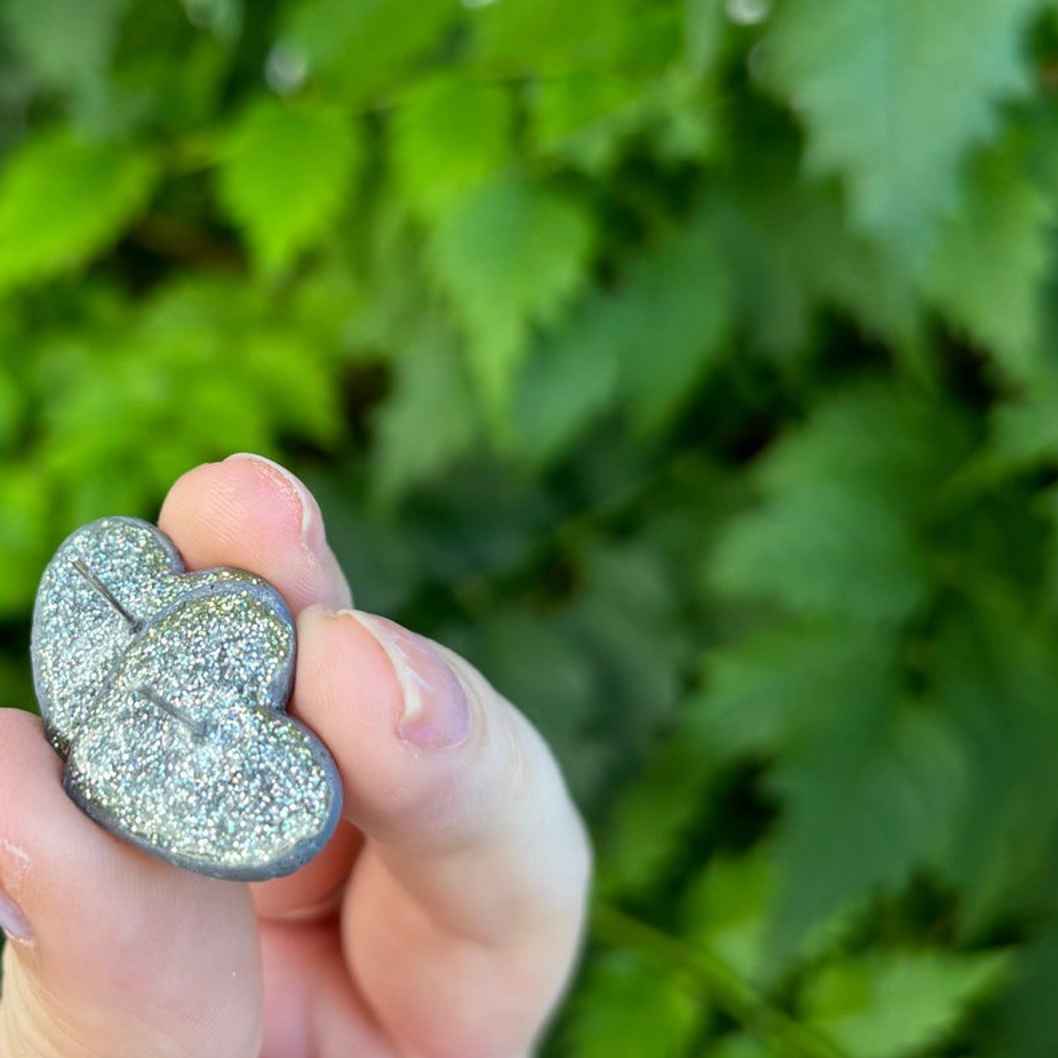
Measure the spot at pixel x=103, y=653 to the spot at pixel x=355, y=334, straight line. Answer in inches. Round it. -> 6
Measure the spot at pixel x=199, y=390 to the heart-shaped earring near x=179, y=703, straight line. Answer in inches. Round it. -> 6
Is the camera more than 5 in away from the spot at pixel x=355, y=334? (yes/no) -> Yes.
Which is farther from the spot the photo was taken from, the spot at pixel x=558, y=206 or the heart-shaped earring near x=179, y=703? -> spot at pixel x=558, y=206
So how far away from us is the spot at pixel x=103, y=653 in this picture in inches? Round it. -> 7
